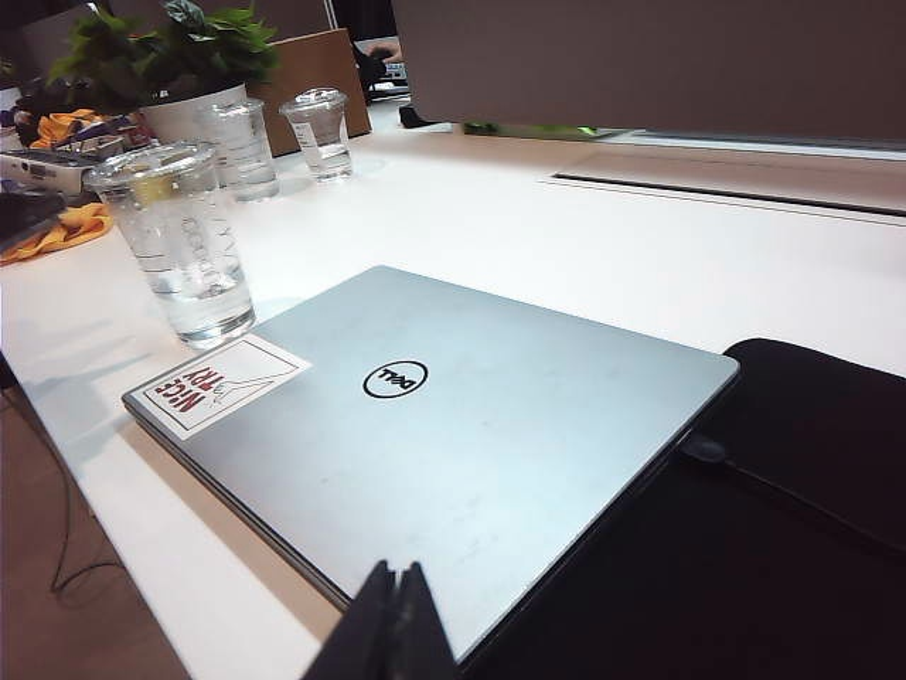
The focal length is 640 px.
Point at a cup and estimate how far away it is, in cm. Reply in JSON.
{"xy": [162, 194], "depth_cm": 42.1}
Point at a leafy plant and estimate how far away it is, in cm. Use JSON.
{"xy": [203, 53], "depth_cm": 88.7}
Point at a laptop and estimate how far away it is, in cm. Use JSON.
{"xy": [406, 418], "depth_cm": 35.3}
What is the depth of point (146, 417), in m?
0.407
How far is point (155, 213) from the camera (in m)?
0.427
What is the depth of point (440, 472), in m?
0.310
